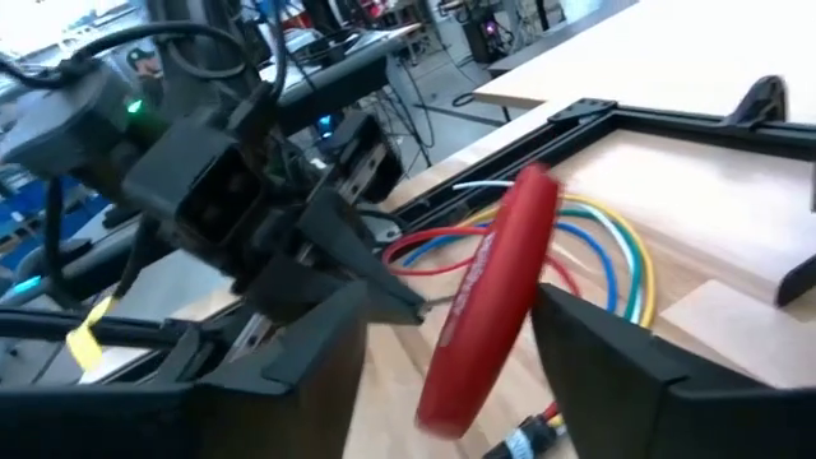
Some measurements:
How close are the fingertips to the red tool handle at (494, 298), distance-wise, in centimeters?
1.7 cm.

